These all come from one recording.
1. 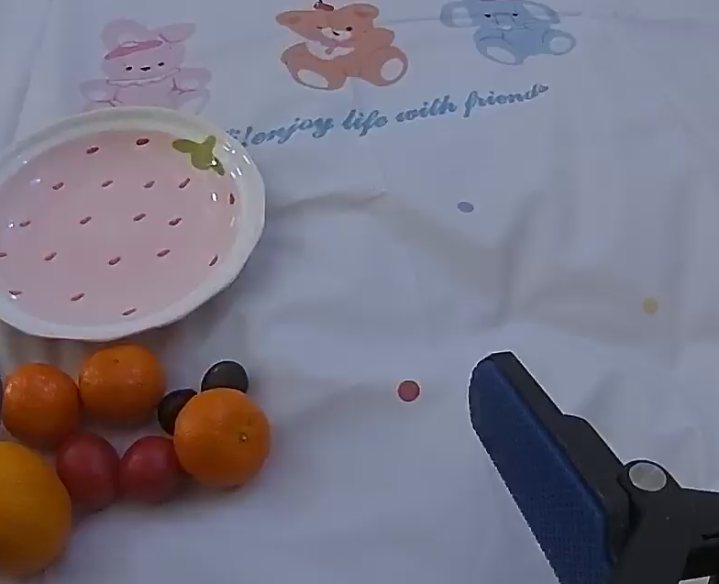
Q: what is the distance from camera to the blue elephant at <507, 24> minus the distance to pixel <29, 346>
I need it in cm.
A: ~19.7 cm
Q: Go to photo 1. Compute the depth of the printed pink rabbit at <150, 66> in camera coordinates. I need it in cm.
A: ~43.1 cm
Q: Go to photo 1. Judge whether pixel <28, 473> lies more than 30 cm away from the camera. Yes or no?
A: no
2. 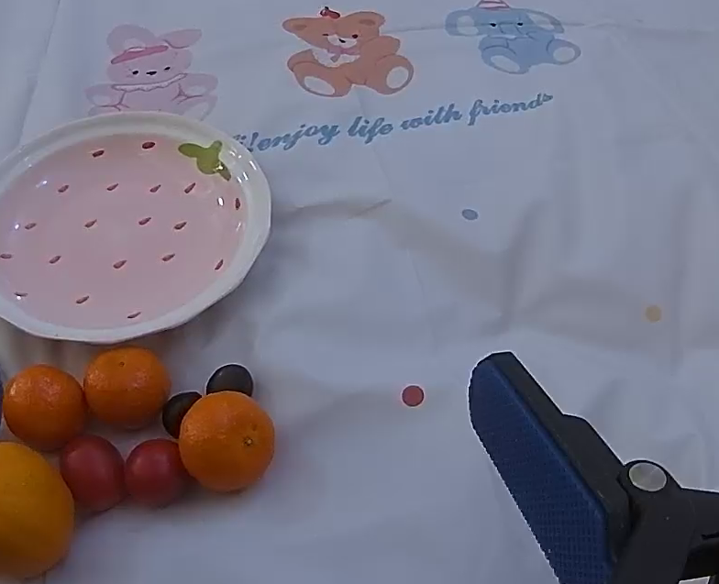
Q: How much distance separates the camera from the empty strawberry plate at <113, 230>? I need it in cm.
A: ~34.2 cm
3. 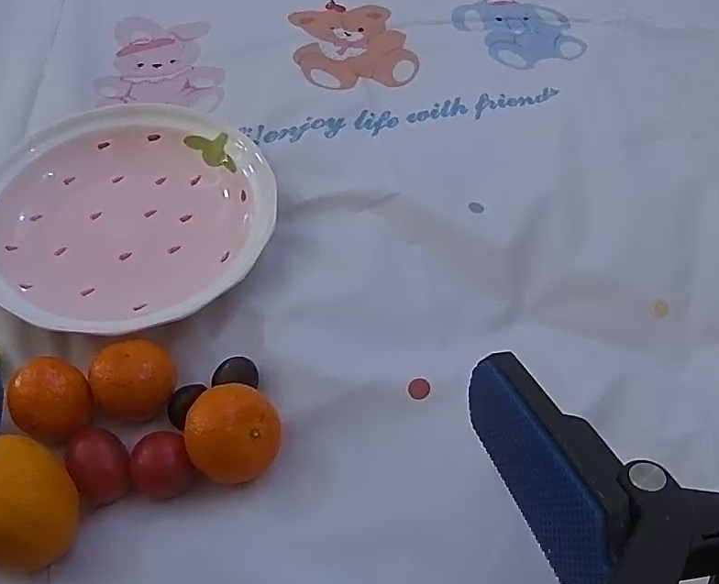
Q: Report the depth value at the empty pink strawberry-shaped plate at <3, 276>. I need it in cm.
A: ~28.2 cm
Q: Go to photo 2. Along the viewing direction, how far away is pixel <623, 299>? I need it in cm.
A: ~31.1 cm
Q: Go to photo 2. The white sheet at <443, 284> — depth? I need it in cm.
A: ~32.0 cm
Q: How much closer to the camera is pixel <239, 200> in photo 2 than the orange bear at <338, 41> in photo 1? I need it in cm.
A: 9.8 cm
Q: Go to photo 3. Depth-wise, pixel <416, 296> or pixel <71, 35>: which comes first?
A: pixel <416, 296>
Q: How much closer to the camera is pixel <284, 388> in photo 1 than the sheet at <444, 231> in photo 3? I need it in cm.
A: 6.2 cm
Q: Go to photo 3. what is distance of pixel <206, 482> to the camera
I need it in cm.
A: ~24.4 cm
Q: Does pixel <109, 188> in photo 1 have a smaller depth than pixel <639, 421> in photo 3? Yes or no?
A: no
